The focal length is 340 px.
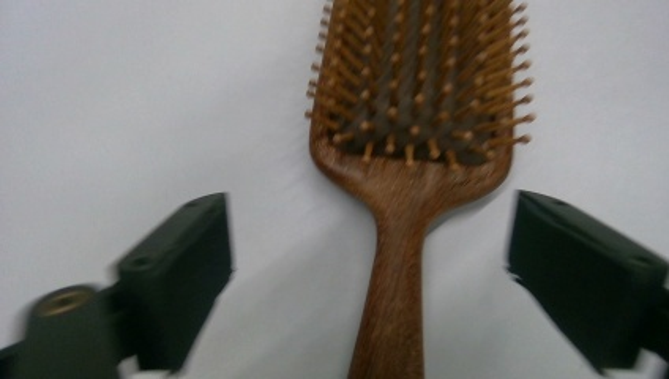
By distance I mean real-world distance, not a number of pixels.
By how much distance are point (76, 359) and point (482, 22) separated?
0.158 meters

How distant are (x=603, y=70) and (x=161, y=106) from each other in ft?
0.699

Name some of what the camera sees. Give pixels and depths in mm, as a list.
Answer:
- brush [411,158]: 130 mm

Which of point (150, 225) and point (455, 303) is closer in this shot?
point (455, 303)

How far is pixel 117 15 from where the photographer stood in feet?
0.637

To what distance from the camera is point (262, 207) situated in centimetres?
14.9

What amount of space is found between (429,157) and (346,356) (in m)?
0.081

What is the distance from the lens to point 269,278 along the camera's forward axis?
13.9cm

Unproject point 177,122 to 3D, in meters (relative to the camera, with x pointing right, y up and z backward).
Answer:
(-0.077, 0.033, -0.167)

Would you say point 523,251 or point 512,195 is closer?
point 523,251

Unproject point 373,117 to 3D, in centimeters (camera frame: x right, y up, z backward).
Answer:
(1.4, 2.7, -13.0)

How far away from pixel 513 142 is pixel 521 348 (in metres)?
0.076

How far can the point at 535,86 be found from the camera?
158 millimetres

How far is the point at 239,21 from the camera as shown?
0.186 meters

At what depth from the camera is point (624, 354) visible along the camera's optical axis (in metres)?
0.063

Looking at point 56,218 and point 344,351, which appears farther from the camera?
point 56,218

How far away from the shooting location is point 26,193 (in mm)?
160

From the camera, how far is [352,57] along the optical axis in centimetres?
13.5
